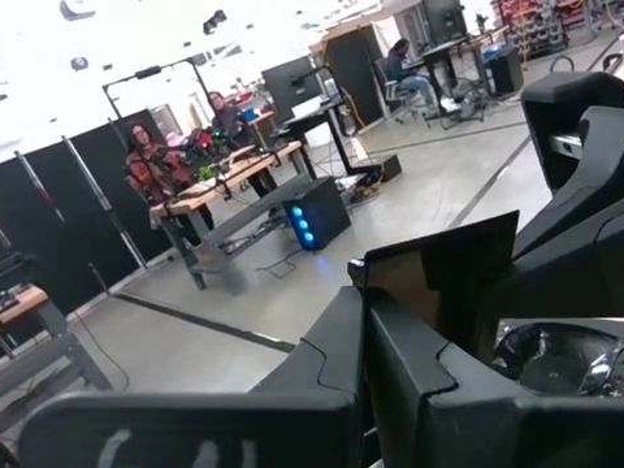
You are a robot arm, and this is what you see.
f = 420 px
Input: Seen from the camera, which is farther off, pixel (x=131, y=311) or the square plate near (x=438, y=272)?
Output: pixel (x=131, y=311)
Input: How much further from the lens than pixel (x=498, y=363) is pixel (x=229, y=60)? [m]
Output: 4.42
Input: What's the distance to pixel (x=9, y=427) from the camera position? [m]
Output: 2.46
